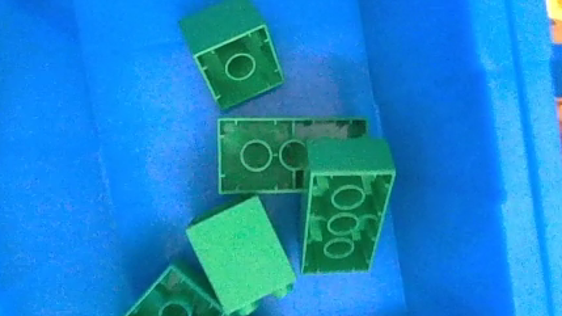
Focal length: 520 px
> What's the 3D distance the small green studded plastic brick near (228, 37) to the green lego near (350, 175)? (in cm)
7.6 centimeters
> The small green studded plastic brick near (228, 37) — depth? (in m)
0.209 meters
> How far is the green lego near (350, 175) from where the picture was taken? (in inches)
7.5 inches
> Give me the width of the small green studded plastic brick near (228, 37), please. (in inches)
1.3 inches
